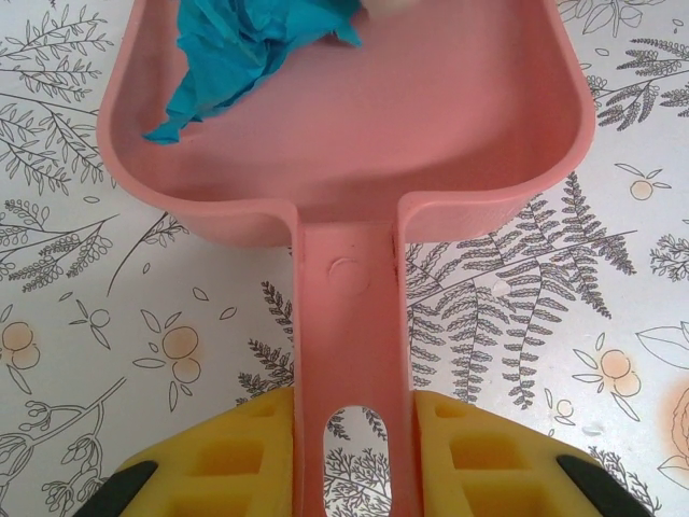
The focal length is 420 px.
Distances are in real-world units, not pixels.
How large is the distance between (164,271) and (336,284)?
83 millimetres

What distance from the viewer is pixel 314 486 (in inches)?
3.15

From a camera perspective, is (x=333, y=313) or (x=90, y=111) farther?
(x=90, y=111)

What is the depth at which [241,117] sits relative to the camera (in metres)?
0.146

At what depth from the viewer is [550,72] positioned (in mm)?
131

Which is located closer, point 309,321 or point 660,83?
point 309,321

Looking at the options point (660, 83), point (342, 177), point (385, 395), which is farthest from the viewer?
point (660, 83)

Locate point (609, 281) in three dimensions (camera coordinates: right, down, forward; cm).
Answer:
(9.7, 0.8, 15.4)

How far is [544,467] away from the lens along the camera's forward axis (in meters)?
0.061

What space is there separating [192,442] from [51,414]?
0.109m

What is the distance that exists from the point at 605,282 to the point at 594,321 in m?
0.015

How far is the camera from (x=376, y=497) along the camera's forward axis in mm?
142

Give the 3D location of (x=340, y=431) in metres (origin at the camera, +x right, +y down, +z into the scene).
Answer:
(-0.003, 0.060, 0.145)

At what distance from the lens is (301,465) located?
7.8 centimetres

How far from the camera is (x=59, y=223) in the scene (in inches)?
6.05

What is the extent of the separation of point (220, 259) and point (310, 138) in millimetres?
54

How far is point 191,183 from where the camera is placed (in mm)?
140
